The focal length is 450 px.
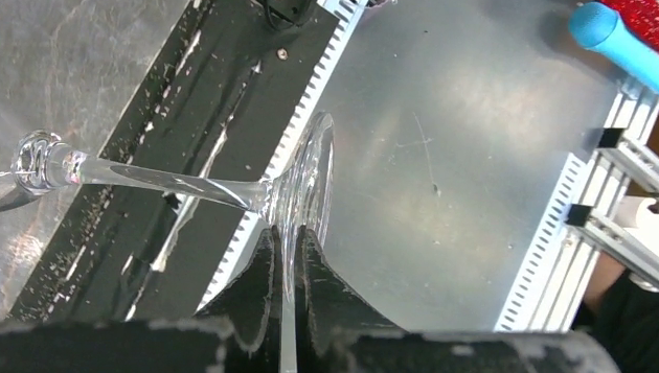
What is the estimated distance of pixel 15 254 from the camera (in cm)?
34.2

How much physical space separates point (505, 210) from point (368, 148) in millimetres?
204

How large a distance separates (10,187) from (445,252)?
17.52 inches

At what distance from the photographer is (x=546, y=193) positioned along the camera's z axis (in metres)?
0.587

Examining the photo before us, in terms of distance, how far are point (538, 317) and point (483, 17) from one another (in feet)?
1.245

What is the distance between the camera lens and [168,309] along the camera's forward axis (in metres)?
0.395

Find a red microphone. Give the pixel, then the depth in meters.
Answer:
(636, 0), 0.564 meters

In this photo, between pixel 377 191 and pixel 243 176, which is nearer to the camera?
pixel 243 176

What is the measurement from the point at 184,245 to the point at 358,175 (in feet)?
0.606

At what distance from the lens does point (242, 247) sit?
42.2 centimetres

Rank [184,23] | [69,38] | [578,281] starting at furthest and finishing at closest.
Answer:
[578,281]
[184,23]
[69,38]

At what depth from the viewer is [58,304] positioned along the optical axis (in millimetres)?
358

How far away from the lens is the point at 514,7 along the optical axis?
538 millimetres

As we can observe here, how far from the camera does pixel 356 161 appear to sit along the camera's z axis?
1.528 ft

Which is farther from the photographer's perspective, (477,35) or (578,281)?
(578,281)

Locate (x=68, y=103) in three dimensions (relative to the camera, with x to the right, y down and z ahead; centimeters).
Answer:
(-21.1, -6.7, 35.0)

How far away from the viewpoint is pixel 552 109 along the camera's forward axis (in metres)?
0.579

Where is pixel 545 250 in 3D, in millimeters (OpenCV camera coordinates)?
(273, 81, 594)
